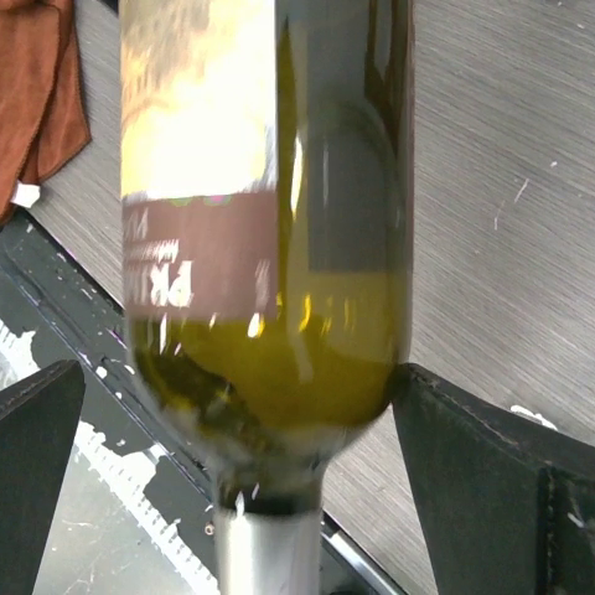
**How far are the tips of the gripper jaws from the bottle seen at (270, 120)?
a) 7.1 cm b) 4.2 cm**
a

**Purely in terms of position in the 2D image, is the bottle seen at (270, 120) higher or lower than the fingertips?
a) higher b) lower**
a

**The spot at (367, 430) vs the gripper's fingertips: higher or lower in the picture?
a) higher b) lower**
b

